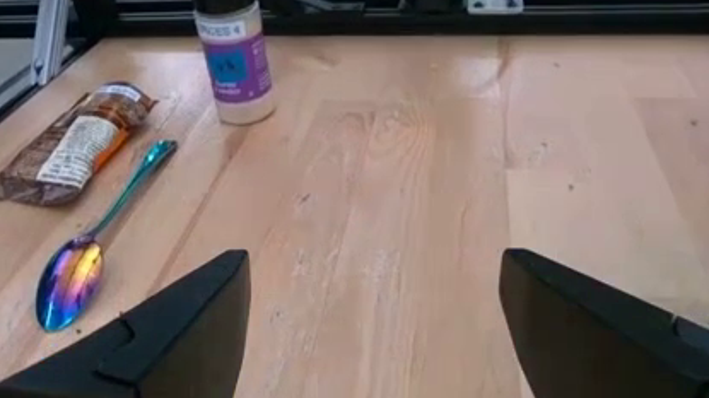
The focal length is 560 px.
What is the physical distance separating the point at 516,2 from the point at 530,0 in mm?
31

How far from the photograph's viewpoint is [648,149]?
14.60 inches

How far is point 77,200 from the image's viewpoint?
0.368 m

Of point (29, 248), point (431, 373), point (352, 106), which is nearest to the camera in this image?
point (431, 373)

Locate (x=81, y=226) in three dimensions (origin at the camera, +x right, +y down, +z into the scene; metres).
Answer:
(-0.177, 0.018, 0.347)

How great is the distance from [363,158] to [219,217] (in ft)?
0.350

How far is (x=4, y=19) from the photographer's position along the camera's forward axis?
61.5cm

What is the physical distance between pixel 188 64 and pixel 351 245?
305 millimetres

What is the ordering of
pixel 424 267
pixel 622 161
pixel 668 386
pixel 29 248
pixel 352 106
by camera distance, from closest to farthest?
pixel 668 386
pixel 424 267
pixel 29 248
pixel 622 161
pixel 352 106

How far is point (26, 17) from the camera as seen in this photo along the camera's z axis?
0.613m

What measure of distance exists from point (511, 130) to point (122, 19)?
0.438 m

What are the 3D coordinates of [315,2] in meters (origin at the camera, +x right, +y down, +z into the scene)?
(-0.040, -0.196, 0.542)

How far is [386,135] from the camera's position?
0.405 metres

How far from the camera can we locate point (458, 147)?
1.271ft

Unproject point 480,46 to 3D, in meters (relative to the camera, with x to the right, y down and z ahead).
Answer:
(0.115, -0.139, 0.507)

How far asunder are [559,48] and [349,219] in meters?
0.281

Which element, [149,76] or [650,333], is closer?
[650,333]

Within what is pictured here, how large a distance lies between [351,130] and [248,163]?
80 millimetres

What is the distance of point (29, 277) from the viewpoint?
0.313 meters

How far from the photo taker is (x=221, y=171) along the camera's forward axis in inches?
15.12

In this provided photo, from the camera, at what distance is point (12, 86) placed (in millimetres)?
509

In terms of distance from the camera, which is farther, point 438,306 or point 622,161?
point 622,161
